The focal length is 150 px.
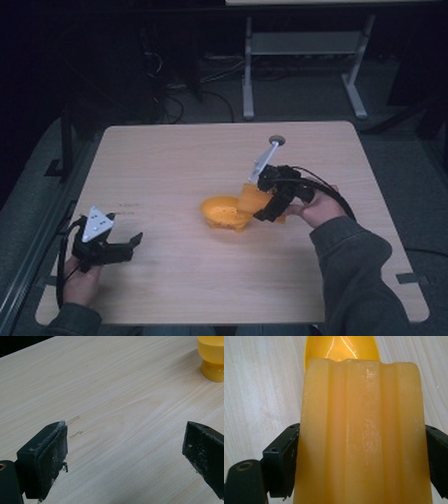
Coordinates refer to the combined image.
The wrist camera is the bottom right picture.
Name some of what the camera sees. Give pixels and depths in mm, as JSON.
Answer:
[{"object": "block", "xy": [361, 433], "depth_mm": 78}, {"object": "bowl", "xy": [341, 348], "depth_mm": 205}]

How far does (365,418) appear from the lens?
79 mm

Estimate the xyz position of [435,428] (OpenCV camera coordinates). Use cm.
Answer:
(5.5, 0.5, 8.1)

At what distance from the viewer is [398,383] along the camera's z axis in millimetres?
82

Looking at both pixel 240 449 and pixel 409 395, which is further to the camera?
pixel 240 449

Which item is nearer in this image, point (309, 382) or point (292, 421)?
point (309, 382)

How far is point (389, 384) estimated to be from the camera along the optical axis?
3.26 inches

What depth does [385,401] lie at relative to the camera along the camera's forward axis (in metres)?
0.081

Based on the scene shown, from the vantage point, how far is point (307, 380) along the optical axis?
0.085 meters

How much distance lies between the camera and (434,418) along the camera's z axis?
20.6cm

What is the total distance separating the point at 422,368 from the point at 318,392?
198mm

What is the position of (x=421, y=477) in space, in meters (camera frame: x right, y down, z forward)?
(0.042, 0.029, 0.073)

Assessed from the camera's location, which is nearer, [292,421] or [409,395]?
[409,395]

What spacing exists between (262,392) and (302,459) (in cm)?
15.7

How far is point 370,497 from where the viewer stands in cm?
7.2

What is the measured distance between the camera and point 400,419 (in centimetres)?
7.8

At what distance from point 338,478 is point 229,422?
0.182 meters

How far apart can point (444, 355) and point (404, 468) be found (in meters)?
0.229
